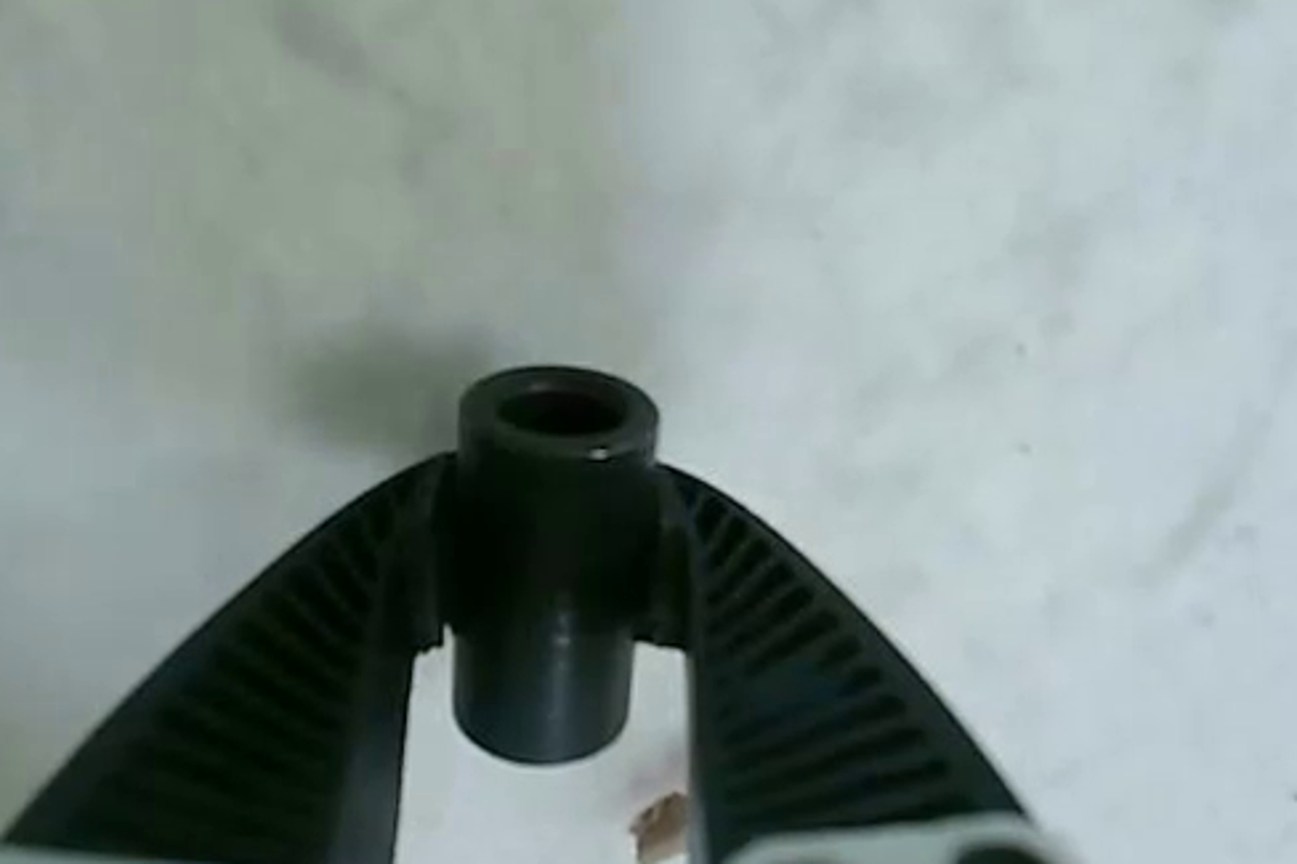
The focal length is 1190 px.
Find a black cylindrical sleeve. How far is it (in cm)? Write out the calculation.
Position in the image: (554, 588)
Opposite edges: (543, 762), (562, 367)
Apparent span = √((562 - 543)² + (762 - 367)²) = 395 px
Real span ≈ 4.2 cm
Distance = focal length × real span / apparent span = 1190 × 4.2 / 395 = 12.7 cm
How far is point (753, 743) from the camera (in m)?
0.09
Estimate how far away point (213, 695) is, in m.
0.09
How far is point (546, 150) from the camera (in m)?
0.13
